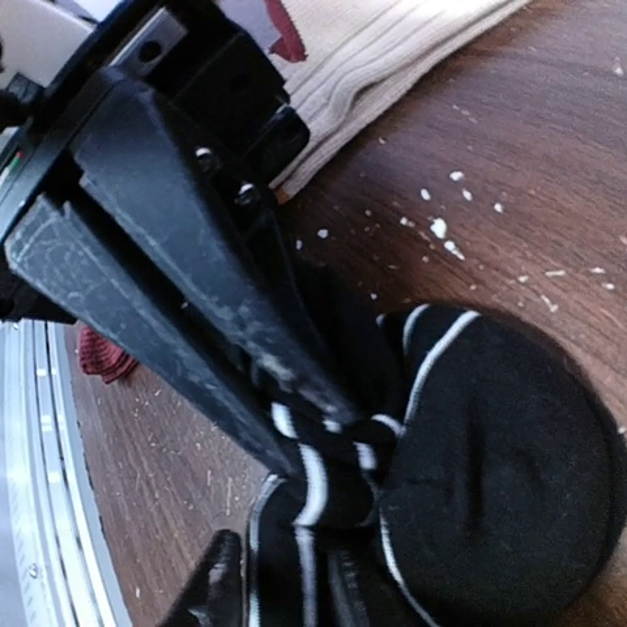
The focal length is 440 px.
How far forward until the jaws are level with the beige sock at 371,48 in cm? 9.1
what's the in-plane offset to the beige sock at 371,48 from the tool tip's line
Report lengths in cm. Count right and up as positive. 3.0, 11.6
